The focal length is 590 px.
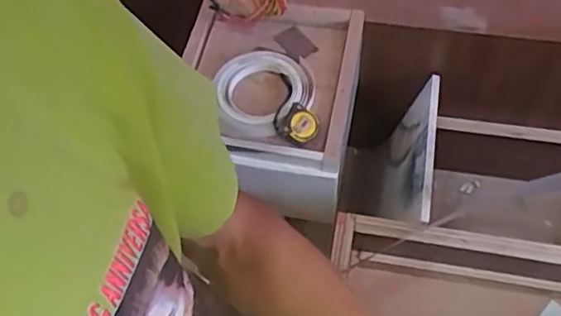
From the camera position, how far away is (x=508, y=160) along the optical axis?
5.416ft

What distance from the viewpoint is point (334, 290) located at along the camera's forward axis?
0.406 meters

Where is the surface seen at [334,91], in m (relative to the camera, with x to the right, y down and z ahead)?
(0.108, -0.132, 1.175)

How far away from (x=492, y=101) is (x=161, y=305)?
1.409 m

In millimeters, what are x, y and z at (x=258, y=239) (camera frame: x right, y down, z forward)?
(-16, 59, 429)

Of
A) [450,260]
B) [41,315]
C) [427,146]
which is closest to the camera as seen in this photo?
[41,315]

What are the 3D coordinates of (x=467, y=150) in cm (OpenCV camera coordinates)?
(51.5, -1.9, 163.4)

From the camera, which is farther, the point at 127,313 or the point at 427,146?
the point at 427,146

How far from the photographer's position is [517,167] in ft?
5.460

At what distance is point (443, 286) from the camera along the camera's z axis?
126.9 centimetres

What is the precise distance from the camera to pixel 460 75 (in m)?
1.523

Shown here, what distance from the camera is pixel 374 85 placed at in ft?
5.522

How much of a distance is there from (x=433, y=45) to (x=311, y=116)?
56.1 cm

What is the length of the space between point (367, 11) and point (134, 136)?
3.492 ft

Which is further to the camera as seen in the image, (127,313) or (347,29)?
(347,29)

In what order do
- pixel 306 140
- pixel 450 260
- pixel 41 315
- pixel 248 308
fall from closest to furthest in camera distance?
pixel 41 315, pixel 248 308, pixel 306 140, pixel 450 260

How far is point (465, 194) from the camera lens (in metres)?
1.734

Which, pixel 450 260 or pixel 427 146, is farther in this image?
pixel 427 146

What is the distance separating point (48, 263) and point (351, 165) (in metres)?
1.617

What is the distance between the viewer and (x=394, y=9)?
1.243 metres

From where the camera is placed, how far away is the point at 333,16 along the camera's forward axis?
1.279m

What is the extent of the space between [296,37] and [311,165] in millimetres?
326

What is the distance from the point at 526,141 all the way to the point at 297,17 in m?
0.728
